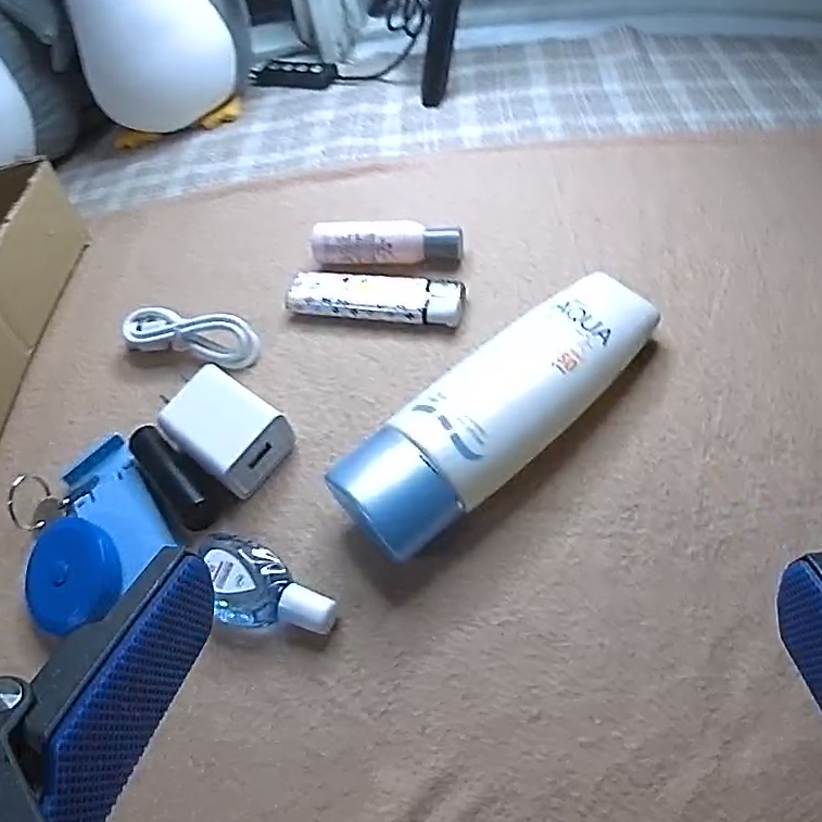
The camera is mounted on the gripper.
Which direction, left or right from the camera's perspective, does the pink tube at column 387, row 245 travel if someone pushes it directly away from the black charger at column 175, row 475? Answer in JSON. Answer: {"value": "right"}
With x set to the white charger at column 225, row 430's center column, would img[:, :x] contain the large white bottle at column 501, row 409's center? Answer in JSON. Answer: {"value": "no"}
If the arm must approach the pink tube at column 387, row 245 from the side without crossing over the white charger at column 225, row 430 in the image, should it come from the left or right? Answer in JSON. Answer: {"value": "right"}
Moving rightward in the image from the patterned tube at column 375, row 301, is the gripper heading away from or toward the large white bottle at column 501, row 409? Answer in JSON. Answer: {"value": "toward"}
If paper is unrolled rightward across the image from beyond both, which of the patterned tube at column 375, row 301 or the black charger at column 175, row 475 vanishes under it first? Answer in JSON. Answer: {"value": "the black charger"}
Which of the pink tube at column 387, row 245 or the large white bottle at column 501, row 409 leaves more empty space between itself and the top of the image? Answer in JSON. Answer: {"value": "the large white bottle"}
